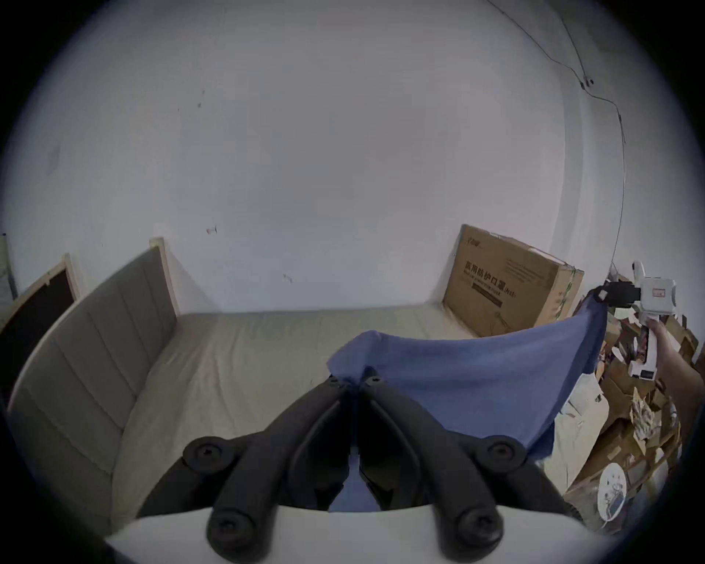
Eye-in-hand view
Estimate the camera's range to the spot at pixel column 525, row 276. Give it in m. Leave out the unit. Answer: 0.694
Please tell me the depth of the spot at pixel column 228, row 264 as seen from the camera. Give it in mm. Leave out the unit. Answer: 800
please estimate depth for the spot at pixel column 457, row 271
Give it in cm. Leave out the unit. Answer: 112.3
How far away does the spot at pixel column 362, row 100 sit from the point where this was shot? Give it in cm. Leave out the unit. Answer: 64.5
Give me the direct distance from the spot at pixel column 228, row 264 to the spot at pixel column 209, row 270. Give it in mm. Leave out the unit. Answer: 102
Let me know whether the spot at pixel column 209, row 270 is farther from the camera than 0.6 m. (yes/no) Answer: Yes
